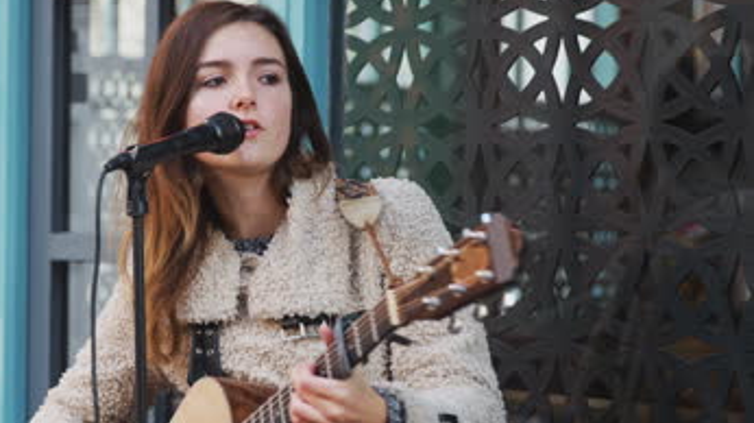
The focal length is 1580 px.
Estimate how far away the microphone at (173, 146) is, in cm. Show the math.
Opposite edges: (105, 172), (242, 120)
Actual span parallel to the image plane ~ 25.5 cm
Apparent span = sqrt((242 - 105)**2 + (172 - 120)**2) = 147 px
Depth = focal length * actual span / apparent span = 1580 * 25.5 / 147 = 274.1 cm
